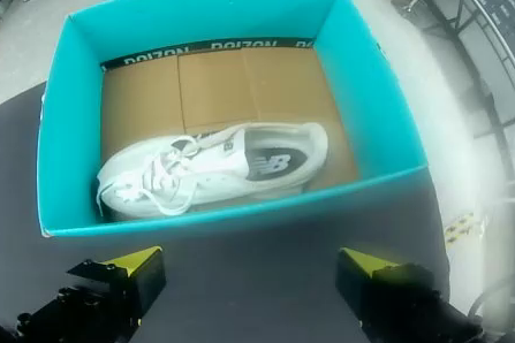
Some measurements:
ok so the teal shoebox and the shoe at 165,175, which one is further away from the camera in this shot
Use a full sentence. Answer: Of the teal shoebox and the shoe at 165,175, the camera is farther from the teal shoebox.
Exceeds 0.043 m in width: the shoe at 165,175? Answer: yes
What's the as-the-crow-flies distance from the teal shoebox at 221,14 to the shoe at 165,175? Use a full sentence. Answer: The teal shoebox at 221,14 and the shoe at 165,175 sit about 0.24 m from each other.
